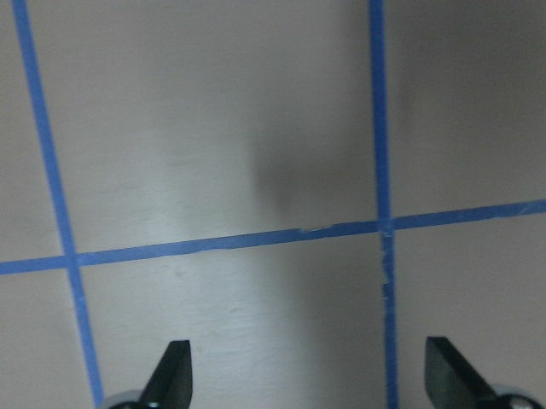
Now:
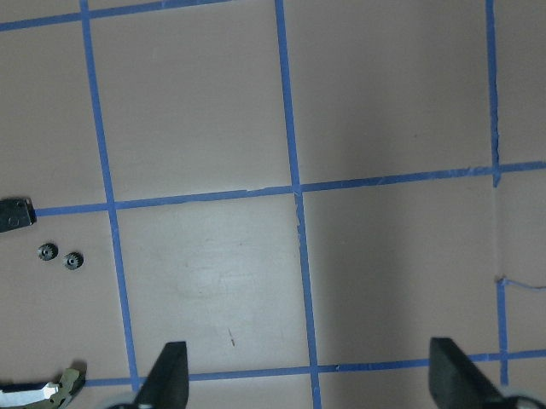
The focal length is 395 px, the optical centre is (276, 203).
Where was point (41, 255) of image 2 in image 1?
out of view
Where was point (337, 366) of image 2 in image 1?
out of view
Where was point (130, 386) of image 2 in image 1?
out of view
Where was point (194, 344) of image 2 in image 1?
out of view
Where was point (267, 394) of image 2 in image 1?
out of view
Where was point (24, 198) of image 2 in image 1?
out of view
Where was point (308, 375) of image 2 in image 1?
out of view
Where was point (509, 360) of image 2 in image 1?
out of view
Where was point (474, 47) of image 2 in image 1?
out of view
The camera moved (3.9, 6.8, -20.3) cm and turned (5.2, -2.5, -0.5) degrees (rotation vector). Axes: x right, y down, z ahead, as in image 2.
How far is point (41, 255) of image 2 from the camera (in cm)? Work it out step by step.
Same point in image 1: out of view, so can't triangulate
Depth by eye ~ 51.3 cm
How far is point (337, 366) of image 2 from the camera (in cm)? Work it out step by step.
Same point in image 1: out of view, so can't triangulate
Depth by eye ~ 51.6 cm
